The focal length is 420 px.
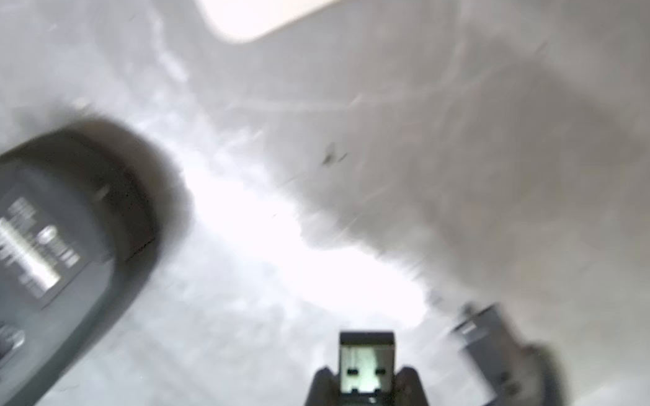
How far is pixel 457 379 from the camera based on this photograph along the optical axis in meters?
0.156

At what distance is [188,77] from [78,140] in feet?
0.126

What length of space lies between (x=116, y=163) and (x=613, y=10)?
157 mm

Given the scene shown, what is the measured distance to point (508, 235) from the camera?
0.452ft

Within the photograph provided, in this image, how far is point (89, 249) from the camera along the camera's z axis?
126 millimetres

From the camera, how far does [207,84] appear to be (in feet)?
0.435

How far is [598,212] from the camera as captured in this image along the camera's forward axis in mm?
132

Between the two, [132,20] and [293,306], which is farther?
[293,306]

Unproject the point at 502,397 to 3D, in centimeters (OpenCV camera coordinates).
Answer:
(6.6, 6.6, 15.6)

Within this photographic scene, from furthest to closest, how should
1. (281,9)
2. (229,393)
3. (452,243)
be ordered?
(229,393) > (452,243) > (281,9)

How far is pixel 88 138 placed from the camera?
0.142 metres

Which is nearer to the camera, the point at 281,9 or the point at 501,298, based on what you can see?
the point at 281,9

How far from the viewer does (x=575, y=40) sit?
4.58 inches

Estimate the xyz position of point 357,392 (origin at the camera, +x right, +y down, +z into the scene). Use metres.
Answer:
(0.007, 0.037, 0.093)

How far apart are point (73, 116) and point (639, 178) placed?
0.605 ft

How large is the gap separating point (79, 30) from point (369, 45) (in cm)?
9.0

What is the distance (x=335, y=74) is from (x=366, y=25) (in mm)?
17

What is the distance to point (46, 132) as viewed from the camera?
0.143 metres

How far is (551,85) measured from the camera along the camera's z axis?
121 mm

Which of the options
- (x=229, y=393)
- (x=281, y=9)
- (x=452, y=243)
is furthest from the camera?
(x=229, y=393)

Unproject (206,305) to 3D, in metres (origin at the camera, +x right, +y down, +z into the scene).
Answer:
(-0.041, 0.033, 0.157)

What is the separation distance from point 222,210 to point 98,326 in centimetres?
4.7
